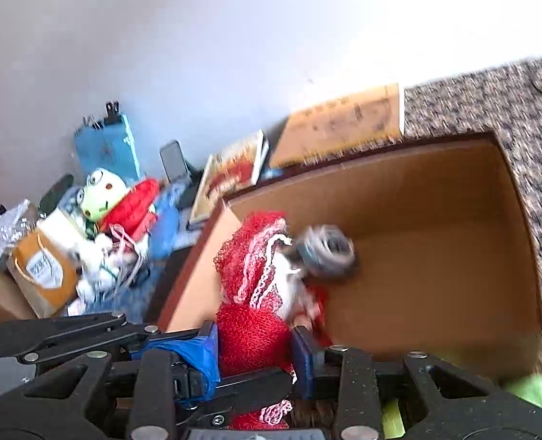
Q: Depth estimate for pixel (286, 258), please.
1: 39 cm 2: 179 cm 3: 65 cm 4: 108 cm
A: 1
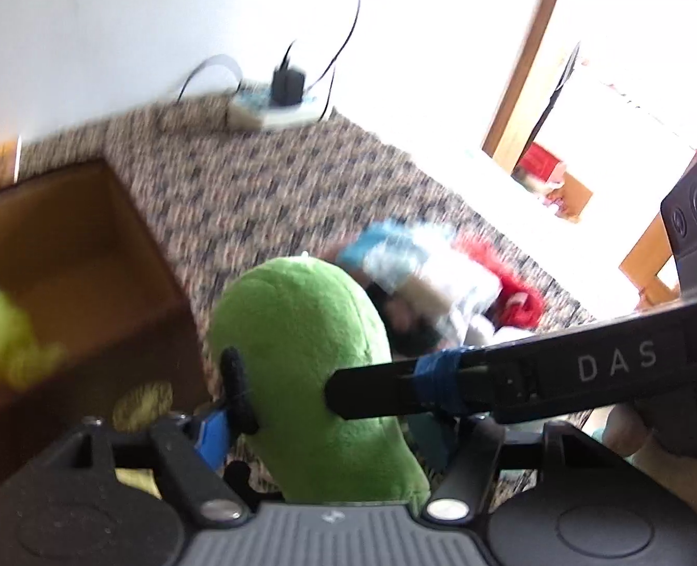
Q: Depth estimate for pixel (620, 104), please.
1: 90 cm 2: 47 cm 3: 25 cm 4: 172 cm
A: 4
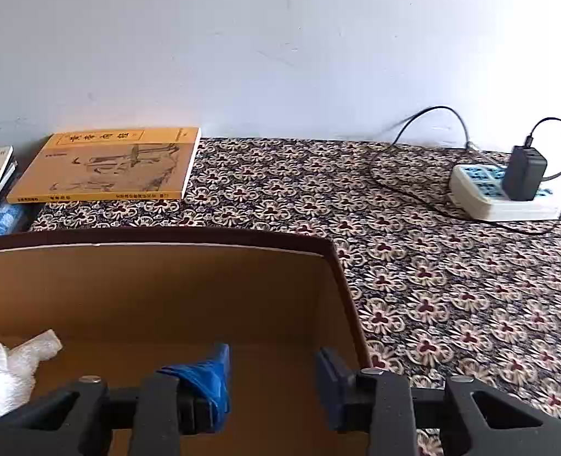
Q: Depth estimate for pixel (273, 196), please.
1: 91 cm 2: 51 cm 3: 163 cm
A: 2
